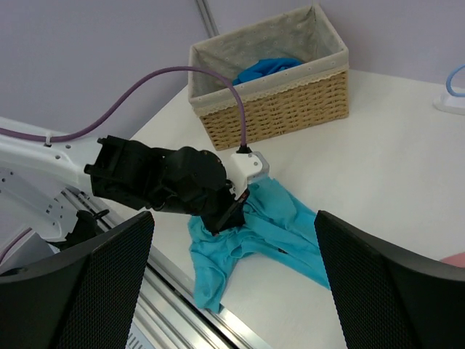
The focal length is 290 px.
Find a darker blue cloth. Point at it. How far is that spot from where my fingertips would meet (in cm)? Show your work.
Where the fingertips would meet: pixel (231, 214), depth ≈ 14.9 cm
Darker blue cloth: pixel (267, 67), depth ≈ 75.3 cm
Forward = object depth - fingertip depth = 75.3 - 14.9 = 60.4 cm
Right of the fingertips ≈ 8.6 cm
Down from the fingertips ≈ -31.2 cm
Straight-line distance = √(forward² + right² + down²) = √(60.4² + 8.6² + (-31.2)²) = 68.5 cm
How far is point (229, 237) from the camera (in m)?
0.563
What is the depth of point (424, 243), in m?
0.485
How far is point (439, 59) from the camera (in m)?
0.636
